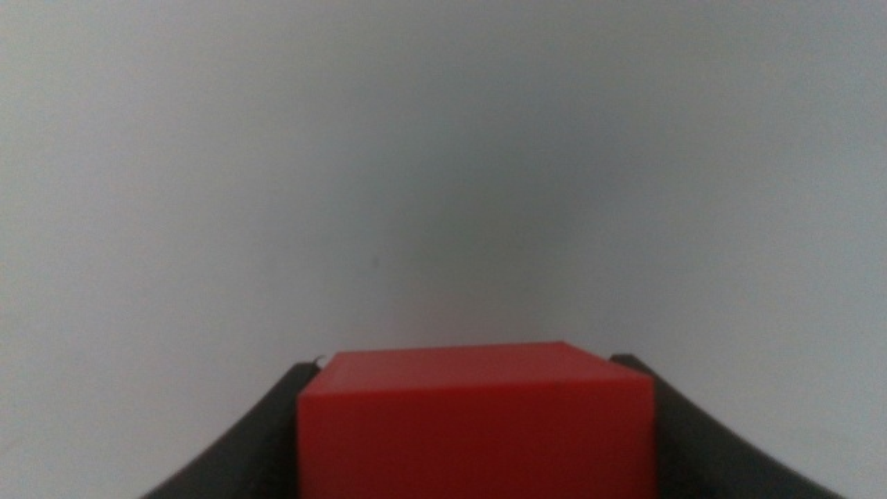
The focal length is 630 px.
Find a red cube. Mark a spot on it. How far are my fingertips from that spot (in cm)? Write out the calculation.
Where the fingertips would meet: pixel (470, 403), depth ≈ 11.9 cm
Red cube: pixel (513, 422), depth ≈ 9.5 cm
Ahead = object depth - fingertip depth = 9.5 - 11.9 = -2.4 cm
Right of the fingertips ≈ 0.6 cm
Down from the fingertips ≈ -0.3 cm
Straight-line distance = √(ahead² + right² + down²) = √((-2.4)² + 0.6² + (-0.3)²) = 2.5 cm
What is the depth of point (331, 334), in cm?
17.8
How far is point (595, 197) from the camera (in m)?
0.185
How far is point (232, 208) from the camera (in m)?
0.175
